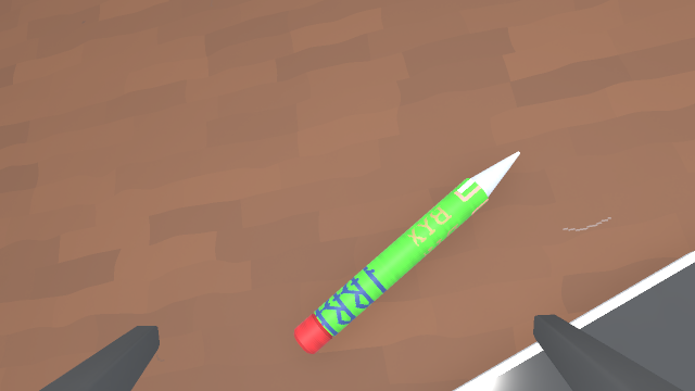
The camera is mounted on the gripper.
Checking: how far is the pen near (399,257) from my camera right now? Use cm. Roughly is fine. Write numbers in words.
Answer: thirteen centimetres
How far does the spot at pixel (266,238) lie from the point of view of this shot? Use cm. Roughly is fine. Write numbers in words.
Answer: fifteen centimetres
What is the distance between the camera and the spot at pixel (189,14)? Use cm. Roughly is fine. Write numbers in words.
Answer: nineteen centimetres
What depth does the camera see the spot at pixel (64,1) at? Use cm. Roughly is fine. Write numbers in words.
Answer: twenty-one centimetres
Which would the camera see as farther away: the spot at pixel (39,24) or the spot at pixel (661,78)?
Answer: the spot at pixel (39,24)
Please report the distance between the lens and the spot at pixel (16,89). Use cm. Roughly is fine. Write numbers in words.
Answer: twenty centimetres
